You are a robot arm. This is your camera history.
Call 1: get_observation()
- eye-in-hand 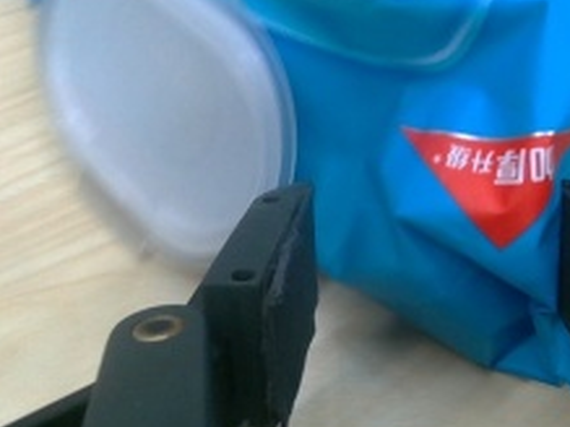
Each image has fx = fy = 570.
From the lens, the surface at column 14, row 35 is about 7.7 inches away.
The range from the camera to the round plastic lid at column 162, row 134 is 5.9 inches.
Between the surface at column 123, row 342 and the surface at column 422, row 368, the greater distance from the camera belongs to the surface at column 422, row 368.
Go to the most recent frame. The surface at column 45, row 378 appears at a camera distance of 5.6 inches.
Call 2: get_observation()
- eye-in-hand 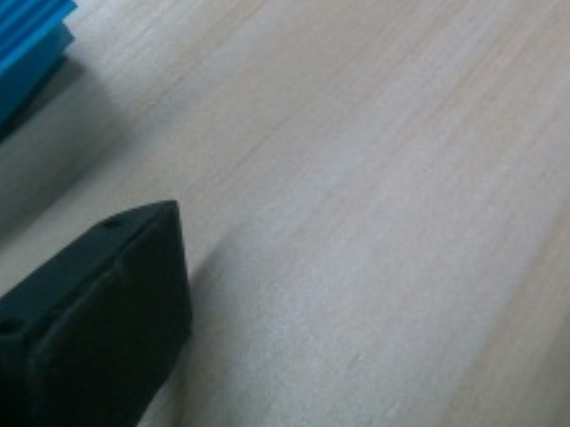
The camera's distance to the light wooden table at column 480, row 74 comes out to 4.6 inches.
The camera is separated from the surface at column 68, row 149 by 4.9 inches.
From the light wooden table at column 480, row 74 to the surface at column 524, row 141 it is 0.8 inches.
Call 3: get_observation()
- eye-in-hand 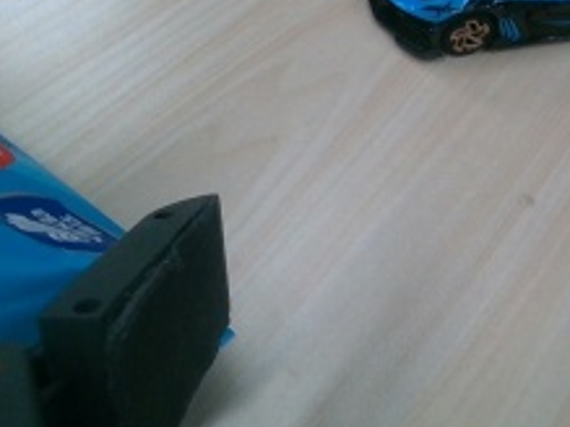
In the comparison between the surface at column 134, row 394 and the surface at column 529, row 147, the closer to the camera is the surface at column 134, row 394.
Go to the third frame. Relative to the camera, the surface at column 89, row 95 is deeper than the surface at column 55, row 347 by 6.1 inches.
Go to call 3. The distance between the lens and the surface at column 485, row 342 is 6.7 inches.
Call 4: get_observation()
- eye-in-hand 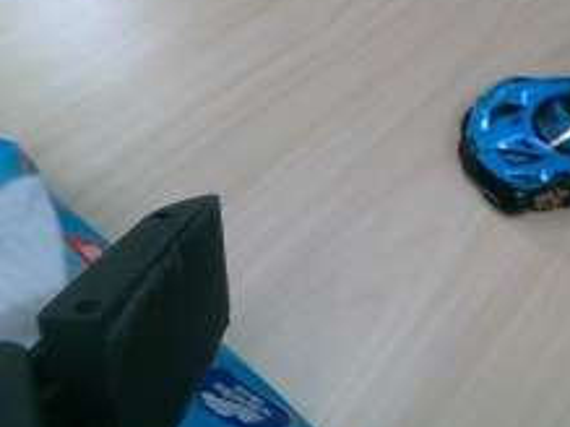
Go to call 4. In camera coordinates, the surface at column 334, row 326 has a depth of 9.2 inches.
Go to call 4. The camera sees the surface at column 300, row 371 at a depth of 8.8 inches.
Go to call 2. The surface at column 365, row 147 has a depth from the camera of 4.5 inches.
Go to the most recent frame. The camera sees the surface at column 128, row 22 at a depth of 13.0 inches.
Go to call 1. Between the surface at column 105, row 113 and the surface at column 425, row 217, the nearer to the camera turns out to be the surface at column 425, row 217.
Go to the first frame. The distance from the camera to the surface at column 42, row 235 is 6.3 inches.
